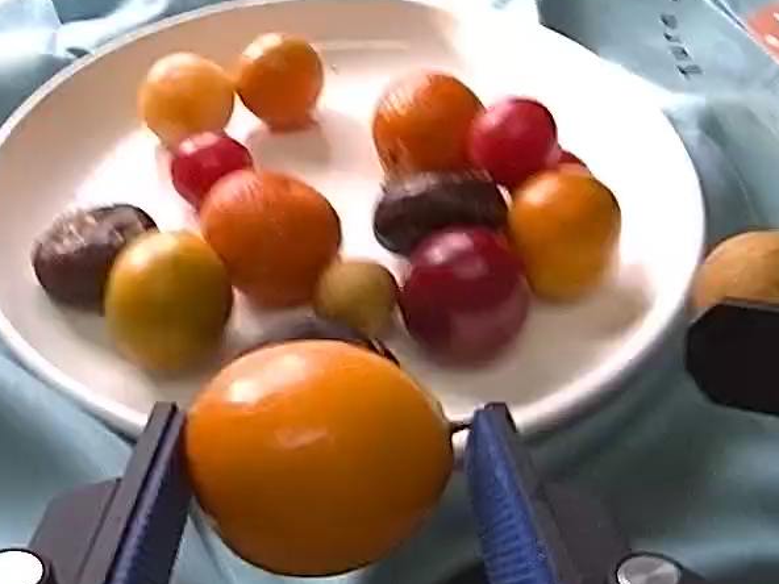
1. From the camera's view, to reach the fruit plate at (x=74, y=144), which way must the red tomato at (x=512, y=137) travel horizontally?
left
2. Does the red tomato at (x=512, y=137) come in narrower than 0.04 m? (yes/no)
yes
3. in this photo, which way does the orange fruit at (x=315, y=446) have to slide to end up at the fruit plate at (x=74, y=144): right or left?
left
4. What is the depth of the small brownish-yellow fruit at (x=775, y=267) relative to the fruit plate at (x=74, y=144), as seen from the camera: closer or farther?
closer
